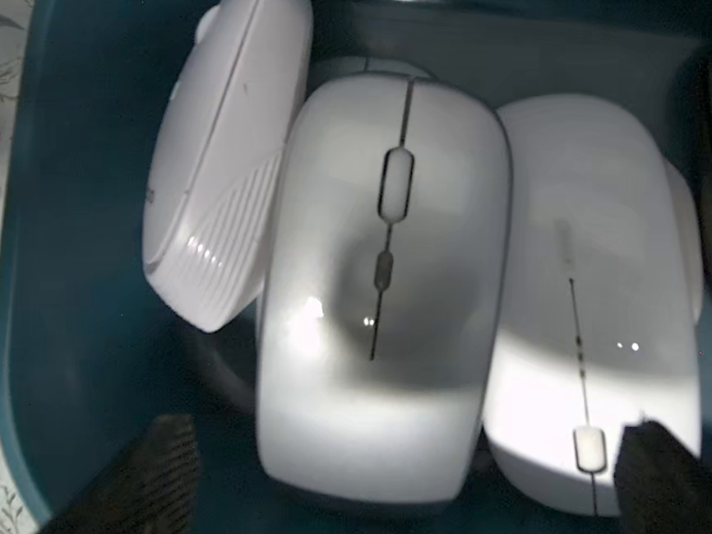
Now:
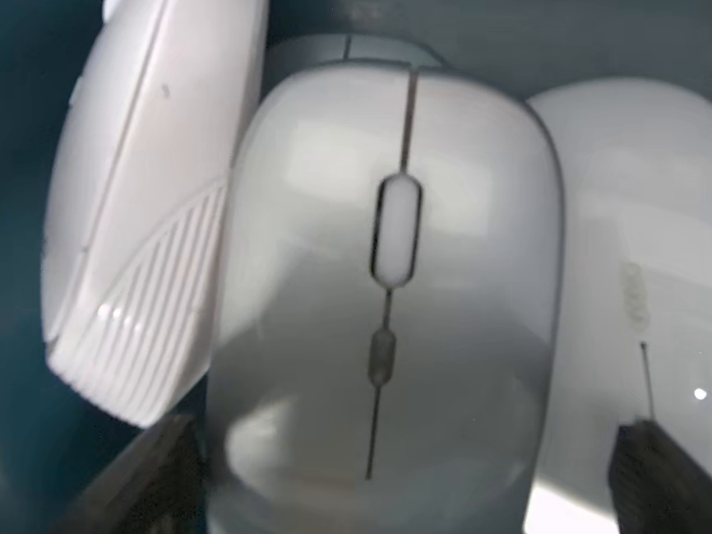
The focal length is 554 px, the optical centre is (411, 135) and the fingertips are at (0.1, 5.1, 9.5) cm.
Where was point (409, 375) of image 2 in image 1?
[402, 284]
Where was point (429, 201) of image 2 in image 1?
[419, 166]
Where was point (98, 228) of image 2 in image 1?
[196, 177]
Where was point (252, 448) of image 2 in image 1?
[291, 338]
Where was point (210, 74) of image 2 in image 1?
[273, 79]
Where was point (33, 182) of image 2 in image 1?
[138, 155]
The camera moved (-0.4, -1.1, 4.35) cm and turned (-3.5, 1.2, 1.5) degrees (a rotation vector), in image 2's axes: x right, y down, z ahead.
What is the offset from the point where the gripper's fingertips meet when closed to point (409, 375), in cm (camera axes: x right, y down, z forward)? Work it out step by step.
Same point in image 1: (402, 284)
Lens distortion: small
With the camera's turn undone = (402, 284) rotated by (3.5, -1.2, -1.5) degrees = (394, 249)
Disparity in y = 249 − 375 = -126 px
Pixels from centre = 249 − 135 = 114 px
Depth = (focal length × move down − pixels from centre × move ahead) ÷ disparity = (554 × (-1.1) − 114 × 4.35) ÷ (-126) = (-609.4 − 495.9) ÷ (-126) = -1105.3 ÷ (-126) = 8.8 cm
Right of the camera ≈ 0.0 cm
Down from the camera ≈ 3.5 cm
From the fingertips = (right, down, depth) − fingertips = (0.0, 3.5, 8.8) − (0.1, 5.1, 9.5) = (-0.1, -1.6, -0.7) cm
Would closing now pinch that exact spot? maybe
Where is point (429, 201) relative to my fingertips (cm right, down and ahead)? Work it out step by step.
Same point in image 1: (419, 166)
Lens distortion: small
With the camera's turn undone = (419, 166) rotated by (3.5, -1.2, -1.5) degrees = (408, 132)
Disparity in y = 132 − 201 = -69 px
Pixels from centre = 132 − 135 = -3 px
Depth = (focal length × move down − pixels from centre × move ahead) ÷ disparity = (554 × (-1.1) − (-3) × 4.35) ÷ (-69) = (-609.4 − (-13.05)) ÷ (-69) = -596.35 ÷ (-69) = 8.6 cm
Right of the camera = (x − centre x) × depth ÷ focal length = (429 − 411) × 8.6 ÷ 554 = 0.3 cm
Down from the camera = (y − centre y) × depth ÷ focal length = (201 − 135) × 8.6 ÷ 554 = 1.0 cm
From the fingertips = (right, down, depth) − fingertips = (0.3, 1.0, 8.6) − (0.1, 5.1, 9.5) = (0.2, -4.1, -0.9) cm
Would closing now pinch that exact spot? no
